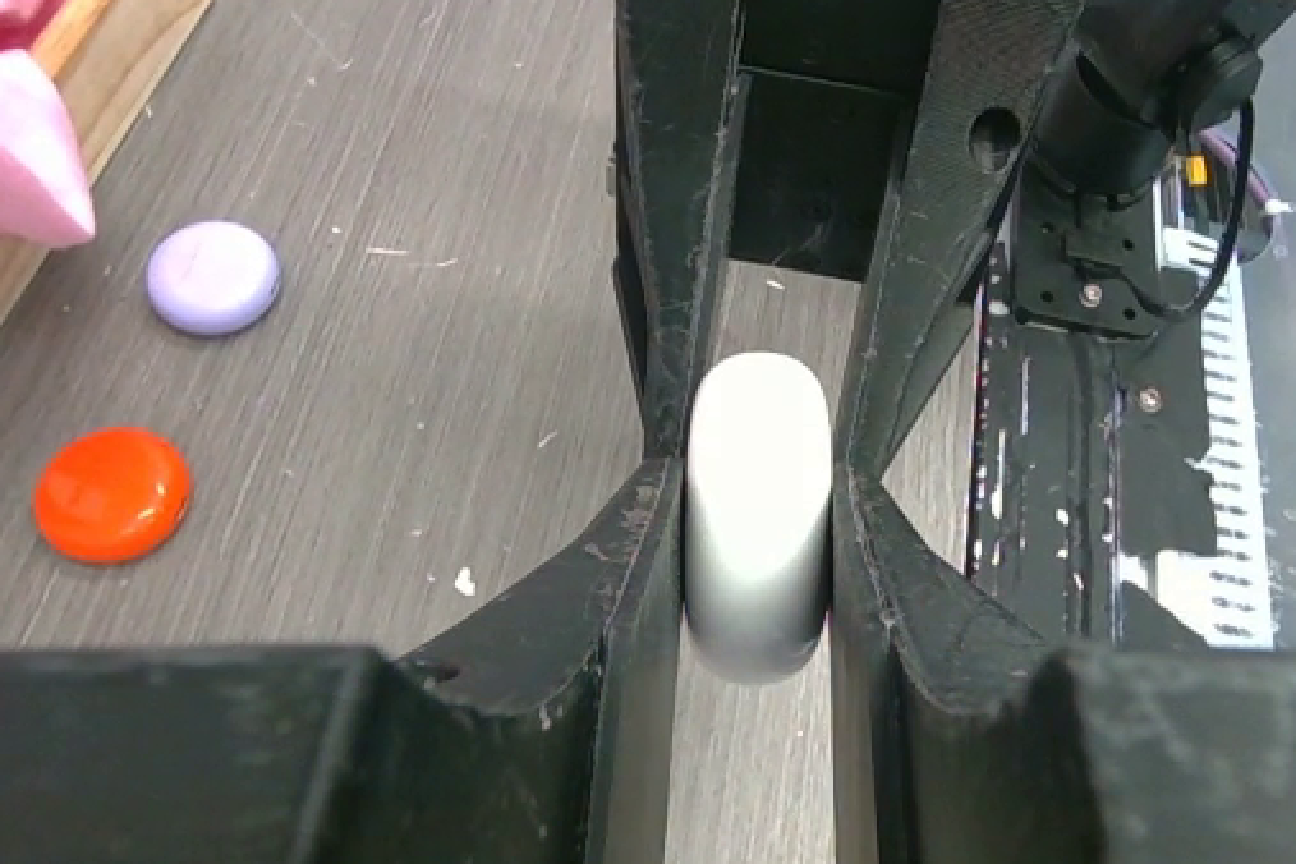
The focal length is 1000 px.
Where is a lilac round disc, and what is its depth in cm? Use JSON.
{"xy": [213, 274], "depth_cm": 39.4}
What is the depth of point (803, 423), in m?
0.139
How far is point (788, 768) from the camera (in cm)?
35.9
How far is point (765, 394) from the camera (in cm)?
14.1
